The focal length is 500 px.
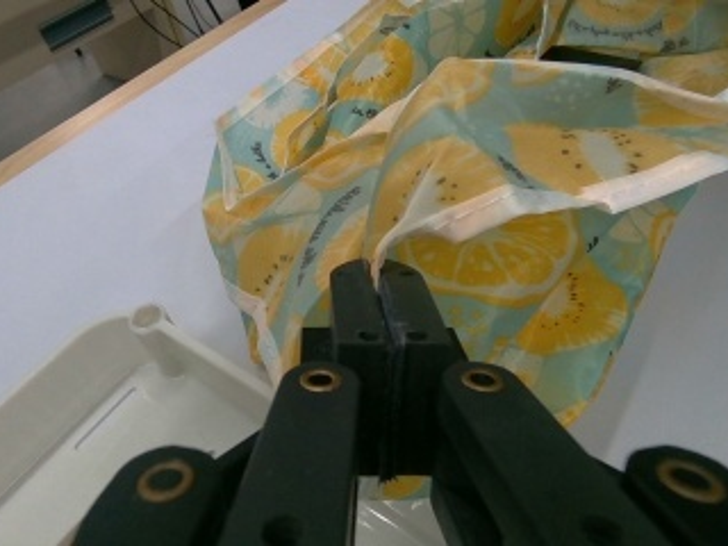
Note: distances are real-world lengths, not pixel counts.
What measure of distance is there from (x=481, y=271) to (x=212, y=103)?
0.327 m

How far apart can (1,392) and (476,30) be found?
12.20 inches

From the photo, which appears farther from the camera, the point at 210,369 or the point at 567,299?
the point at 210,369

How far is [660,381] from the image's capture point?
0.683 feet

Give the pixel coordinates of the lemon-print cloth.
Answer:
(476,185)

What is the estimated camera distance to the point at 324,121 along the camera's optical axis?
233 millimetres

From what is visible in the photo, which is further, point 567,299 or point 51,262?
point 51,262

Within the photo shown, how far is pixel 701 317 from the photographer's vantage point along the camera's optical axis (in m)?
0.226

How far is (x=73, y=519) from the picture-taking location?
0.615 ft

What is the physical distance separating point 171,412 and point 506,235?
0.161 m

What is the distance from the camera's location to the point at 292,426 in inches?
2.47

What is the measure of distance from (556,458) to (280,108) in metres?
0.214

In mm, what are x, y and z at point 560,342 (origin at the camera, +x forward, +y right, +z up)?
(177, 68, -24)

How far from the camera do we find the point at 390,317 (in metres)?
0.091

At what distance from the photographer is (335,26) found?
46.7 cm

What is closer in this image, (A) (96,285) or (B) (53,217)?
(A) (96,285)

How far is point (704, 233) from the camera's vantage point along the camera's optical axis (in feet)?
0.840

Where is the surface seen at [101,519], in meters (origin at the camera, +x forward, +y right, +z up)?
(0.050, -0.028, -0.026)
